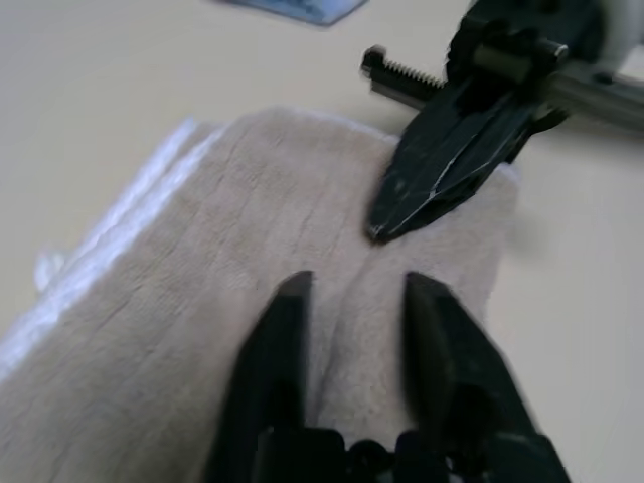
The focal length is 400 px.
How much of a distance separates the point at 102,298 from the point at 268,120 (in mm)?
107

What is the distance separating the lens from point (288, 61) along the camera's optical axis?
11.78 inches

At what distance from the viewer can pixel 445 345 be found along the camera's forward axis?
0.11 m

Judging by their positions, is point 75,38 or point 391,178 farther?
point 75,38

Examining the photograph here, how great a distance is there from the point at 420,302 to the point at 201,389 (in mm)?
84

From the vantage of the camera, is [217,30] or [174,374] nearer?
[174,374]

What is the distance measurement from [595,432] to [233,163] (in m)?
0.18

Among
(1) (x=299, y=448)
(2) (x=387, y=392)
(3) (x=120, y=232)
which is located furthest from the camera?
(3) (x=120, y=232)

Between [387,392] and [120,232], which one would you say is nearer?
[387,392]

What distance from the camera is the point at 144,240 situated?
18.2 centimetres

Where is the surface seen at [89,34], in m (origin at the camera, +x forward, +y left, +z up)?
(0.313, 0.183, 0.167)

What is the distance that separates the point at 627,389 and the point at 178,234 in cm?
19.3

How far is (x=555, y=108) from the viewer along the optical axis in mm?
161

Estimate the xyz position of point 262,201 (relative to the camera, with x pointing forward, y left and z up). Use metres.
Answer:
(0.195, 0.029, 0.021)

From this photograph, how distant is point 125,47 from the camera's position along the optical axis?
0.991 feet

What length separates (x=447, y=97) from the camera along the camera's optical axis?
0.16 meters

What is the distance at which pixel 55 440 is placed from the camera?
0.446 feet

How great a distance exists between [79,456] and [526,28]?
21.2cm

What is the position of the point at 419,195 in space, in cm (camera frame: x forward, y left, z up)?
(14.3, -3.5, 1.8)

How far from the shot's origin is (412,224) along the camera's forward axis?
0.479 feet

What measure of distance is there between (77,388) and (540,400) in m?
0.17

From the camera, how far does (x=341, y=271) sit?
0.17m

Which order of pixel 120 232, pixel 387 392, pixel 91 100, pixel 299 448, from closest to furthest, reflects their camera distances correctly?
pixel 299 448, pixel 387 392, pixel 120 232, pixel 91 100
